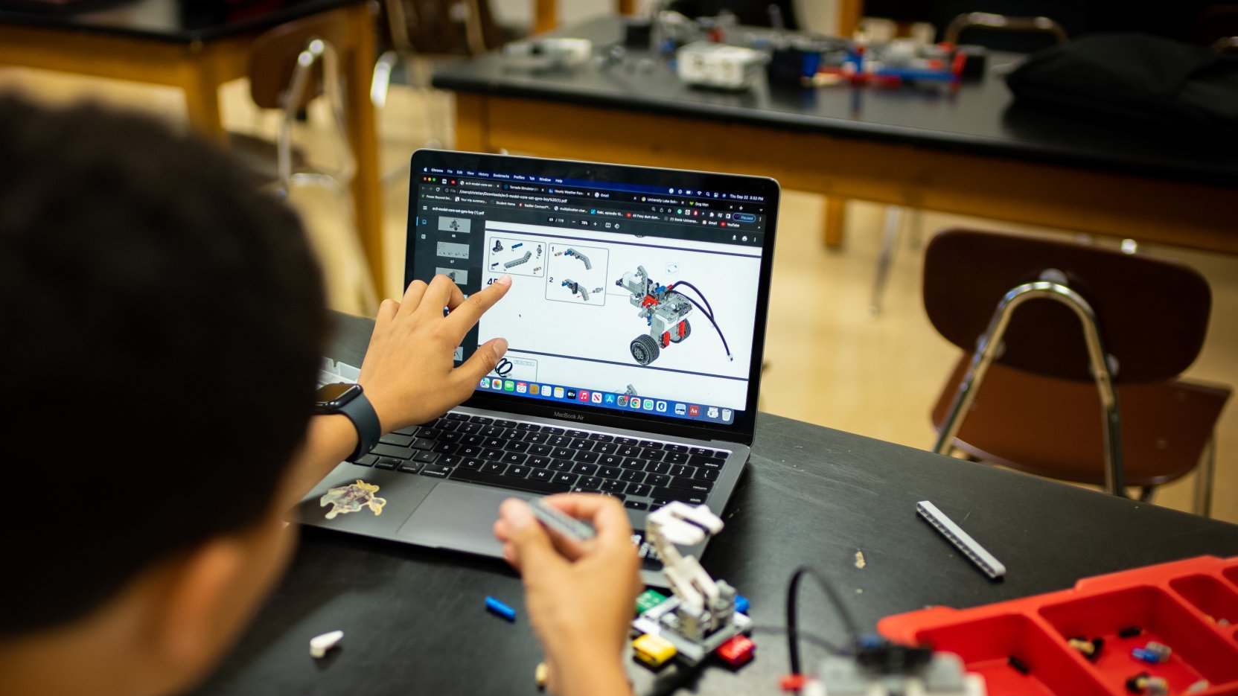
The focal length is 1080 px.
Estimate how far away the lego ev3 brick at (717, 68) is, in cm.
222.5
